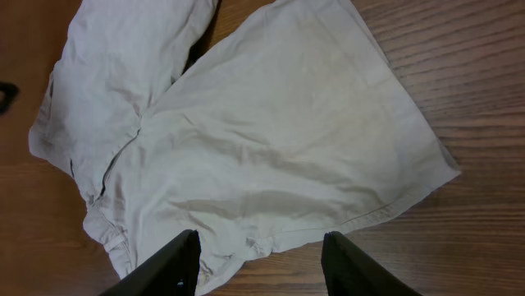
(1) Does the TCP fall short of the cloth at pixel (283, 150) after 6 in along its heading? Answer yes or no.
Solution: Yes
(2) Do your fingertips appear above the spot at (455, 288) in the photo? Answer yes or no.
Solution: Yes.
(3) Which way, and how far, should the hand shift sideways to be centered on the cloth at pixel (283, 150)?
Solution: Something like 2.6 cm to the right.
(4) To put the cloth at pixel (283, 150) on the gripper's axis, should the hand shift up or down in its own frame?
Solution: Shift down.
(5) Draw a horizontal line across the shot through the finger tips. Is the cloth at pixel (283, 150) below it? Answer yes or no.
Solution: No.
